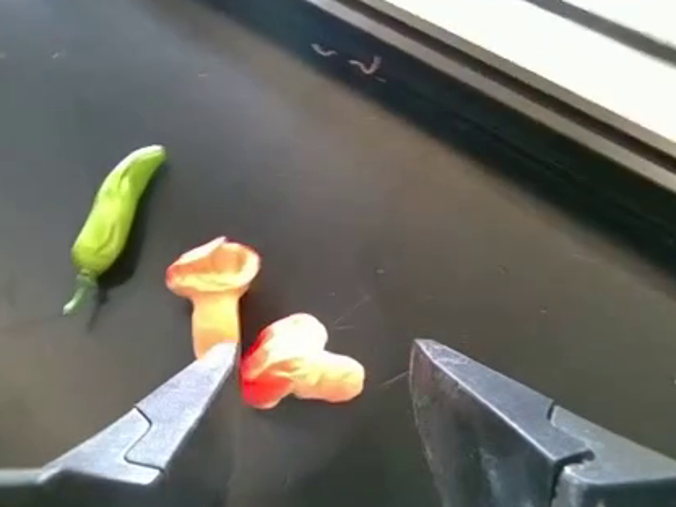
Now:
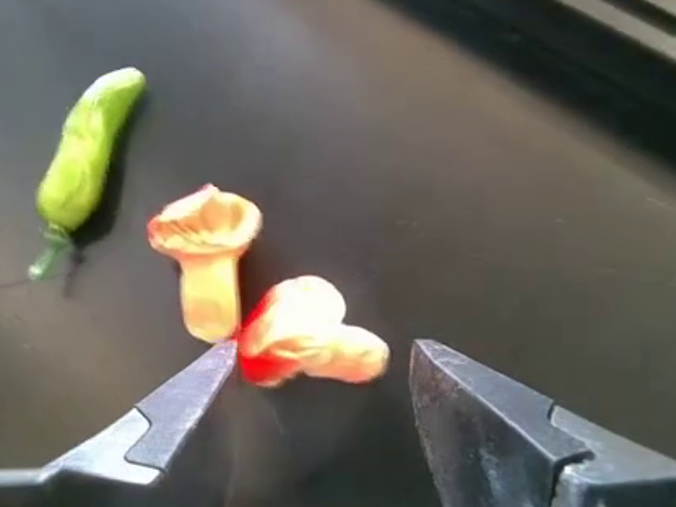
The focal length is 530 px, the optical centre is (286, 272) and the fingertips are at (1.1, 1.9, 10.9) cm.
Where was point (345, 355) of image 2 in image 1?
[330, 376]
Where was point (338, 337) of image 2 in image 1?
[323, 362]
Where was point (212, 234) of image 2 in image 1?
[219, 275]
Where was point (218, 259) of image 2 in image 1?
[224, 296]
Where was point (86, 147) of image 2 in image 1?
[117, 206]
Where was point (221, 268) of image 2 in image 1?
[226, 305]
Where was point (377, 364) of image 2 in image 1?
[358, 384]
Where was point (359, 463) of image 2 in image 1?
[343, 473]
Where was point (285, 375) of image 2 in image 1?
[278, 396]
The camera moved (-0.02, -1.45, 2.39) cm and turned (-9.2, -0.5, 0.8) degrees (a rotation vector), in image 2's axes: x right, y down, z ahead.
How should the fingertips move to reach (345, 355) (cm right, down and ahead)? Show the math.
Same point in image 1: (330, 376)
Lens distortion: small
Without the rotation = (330, 376) rotated by (9.2, 0.5, -0.8) degrees = (335, 289)
Parallax in y = 289 - 355 = -66 px
Pixels from centre = 289 - 272 = 17 px
Depth = (focal length × move down - pixels from centre × move ahead) / parallax = (530 × (-1.45) - 17 × 2.39) / (-66) = (-768.5 - 40.63) / (-66) = -809.13 / (-66) = 12.3 cm
Right of the camera = (x - centre x) × depth / focal length = (345 - 286) × 12.3 / 530 = 1.4 cm
Down from the camera = (y - centre y) × depth / focal length = (355 - 272) × 12.3 / 530 = 1.9 cm
From the fingertips = (right, down, depth) - fingertips = (1.4, 1.9, 12.3) - (1.1, 1.9, 10.9) = (0.3, 0.0, 1.4) cm
Is that point where the fingertips would close? maybe
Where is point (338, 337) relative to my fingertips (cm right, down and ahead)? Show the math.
Same point in image 1: (323, 362)
Lens distortion: small
Without the rotation = (323, 362) rotated by (9.2, 0.5, -0.8) degrees = (328, 276)
Parallax in y = 276 - 337 = -61 px
Pixels from centre = 276 - 272 = 4 px
Depth = (focal length × move down - pixels from centre × move ahead) / parallax = (530 × (-1.45) - 4 × 2.39) / (-61) = (-768.5 - 9.56) / (-61) = -778.06 / (-61) = 12.8 cm
Right of the camera = (x - centre x) × depth / focal length = (338 - 286) × 12.8 / 530 = 1.3 cm
Down from the camera = (y - centre y) × depth / focal length = (337 - 272) × 12.8 / 530 = 1.6 cm
From the fingertips = (right, down, depth) - fingertips = (1.3, 1.6, 12.8) - (1.1, 1.9, 10.9) = (0.2, -0.3, 1.9) cm
Is that point where the fingertips would close? no
